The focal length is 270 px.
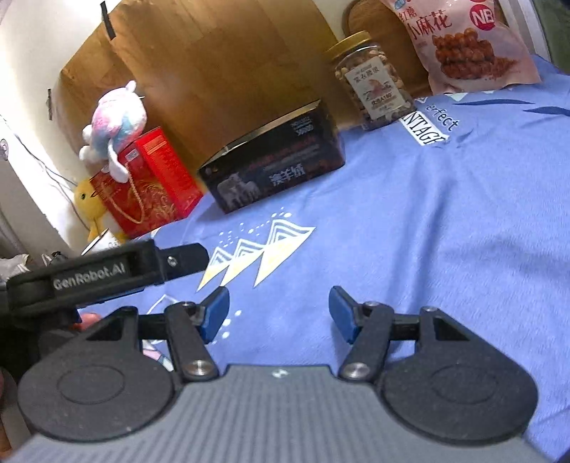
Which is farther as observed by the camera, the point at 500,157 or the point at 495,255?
the point at 500,157

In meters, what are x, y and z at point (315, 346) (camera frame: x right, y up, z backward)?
(0.022, -0.071, -0.152)

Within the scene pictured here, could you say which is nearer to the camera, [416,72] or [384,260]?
[384,260]

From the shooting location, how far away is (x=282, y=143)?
1.074 feet

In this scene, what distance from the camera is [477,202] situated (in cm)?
15.3

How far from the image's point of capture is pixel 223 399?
46mm

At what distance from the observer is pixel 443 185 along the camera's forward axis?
0.183m

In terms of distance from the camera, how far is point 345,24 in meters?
0.365

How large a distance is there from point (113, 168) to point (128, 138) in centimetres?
7.2

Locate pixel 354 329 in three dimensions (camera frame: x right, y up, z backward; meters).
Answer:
(0.028, -0.037, -0.091)

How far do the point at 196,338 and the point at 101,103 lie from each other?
575mm

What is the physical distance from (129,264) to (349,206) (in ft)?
0.650

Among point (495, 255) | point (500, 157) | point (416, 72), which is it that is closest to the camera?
point (495, 255)

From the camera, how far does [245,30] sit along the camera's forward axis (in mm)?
390

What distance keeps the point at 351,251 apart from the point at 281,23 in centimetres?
43.4

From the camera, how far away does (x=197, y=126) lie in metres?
0.535

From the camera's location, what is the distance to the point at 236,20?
1.235 feet

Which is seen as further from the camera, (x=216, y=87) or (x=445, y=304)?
(x=216, y=87)

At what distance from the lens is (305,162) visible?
33.7 centimetres

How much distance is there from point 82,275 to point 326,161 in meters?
0.302

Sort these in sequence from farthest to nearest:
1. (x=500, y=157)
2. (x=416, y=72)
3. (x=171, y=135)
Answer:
(x=171, y=135)
(x=416, y=72)
(x=500, y=157)

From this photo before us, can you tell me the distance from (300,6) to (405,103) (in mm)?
259

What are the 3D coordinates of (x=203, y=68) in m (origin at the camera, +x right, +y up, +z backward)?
(-0.154, 0.327, -0.448)
